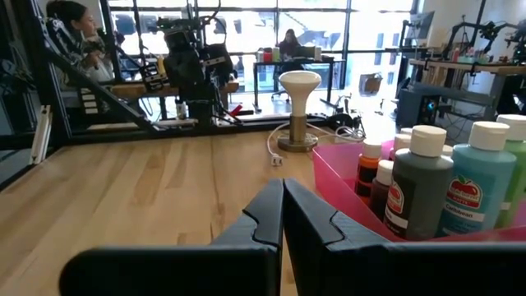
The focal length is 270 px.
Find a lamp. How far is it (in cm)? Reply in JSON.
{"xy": [300, 81], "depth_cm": 57.1}
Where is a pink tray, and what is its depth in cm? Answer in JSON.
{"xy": [334, 159], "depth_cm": 47.6}
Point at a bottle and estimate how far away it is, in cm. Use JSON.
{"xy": [422, 168], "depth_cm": 23.5}
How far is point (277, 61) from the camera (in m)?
4.19
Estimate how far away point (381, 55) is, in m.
4.46
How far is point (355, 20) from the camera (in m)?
4.26
